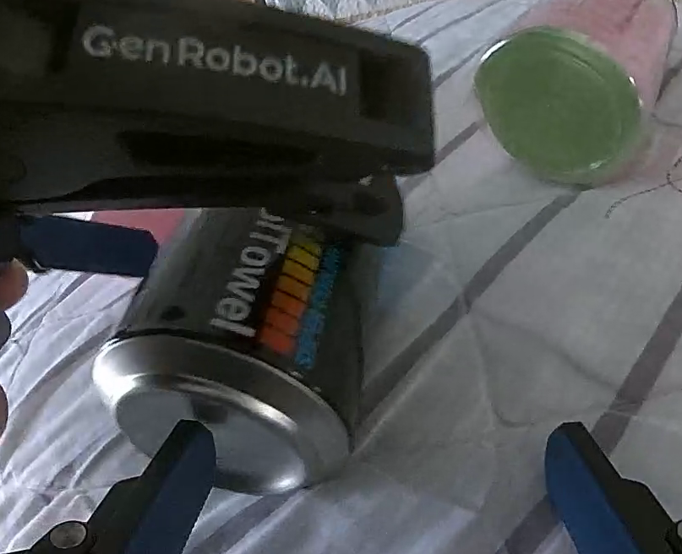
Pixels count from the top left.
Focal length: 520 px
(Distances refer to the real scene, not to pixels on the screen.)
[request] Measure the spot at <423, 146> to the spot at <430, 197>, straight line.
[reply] 0.140 m
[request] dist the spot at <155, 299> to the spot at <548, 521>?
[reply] 0.099 m
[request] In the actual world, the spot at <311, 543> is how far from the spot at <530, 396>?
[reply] 0.066 m
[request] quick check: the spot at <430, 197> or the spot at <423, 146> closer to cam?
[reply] the spot at <423, 146>
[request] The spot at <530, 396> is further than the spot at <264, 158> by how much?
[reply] 0.055 m
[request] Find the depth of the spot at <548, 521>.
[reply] 0.098 m
